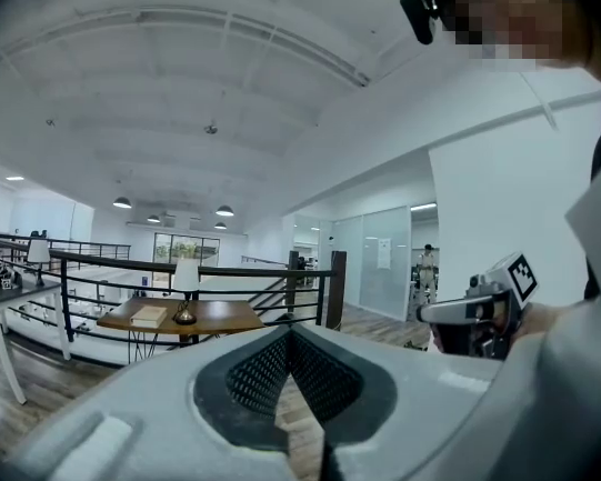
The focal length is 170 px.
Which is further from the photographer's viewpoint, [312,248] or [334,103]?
[312,248]

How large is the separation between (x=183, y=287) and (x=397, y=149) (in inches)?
85.22

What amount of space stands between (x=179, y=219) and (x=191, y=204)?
2.560 feet

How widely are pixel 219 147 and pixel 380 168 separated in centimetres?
372.3

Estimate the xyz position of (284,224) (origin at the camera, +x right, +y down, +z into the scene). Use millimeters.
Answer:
(-422, -425, 4508)

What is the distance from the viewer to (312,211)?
202.63 inches

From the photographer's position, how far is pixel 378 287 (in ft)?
12.250

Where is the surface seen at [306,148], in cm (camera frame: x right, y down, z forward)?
(11.9, -185.2, 311.7)

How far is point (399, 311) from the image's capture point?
3.176m

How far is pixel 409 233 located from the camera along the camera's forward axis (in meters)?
3.240

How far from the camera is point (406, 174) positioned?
318.1 centimetres

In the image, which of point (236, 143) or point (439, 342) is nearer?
point (439, 342)

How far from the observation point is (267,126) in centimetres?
306.9

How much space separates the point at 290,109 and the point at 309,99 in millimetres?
403

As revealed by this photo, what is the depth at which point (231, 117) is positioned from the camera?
272.8 centimetres

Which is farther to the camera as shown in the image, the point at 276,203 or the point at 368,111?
the point at 276,203

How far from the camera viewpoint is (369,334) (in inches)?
95.59

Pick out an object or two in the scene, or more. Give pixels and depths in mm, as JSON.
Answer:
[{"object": "lamp", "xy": [187, 288], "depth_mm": 843}]
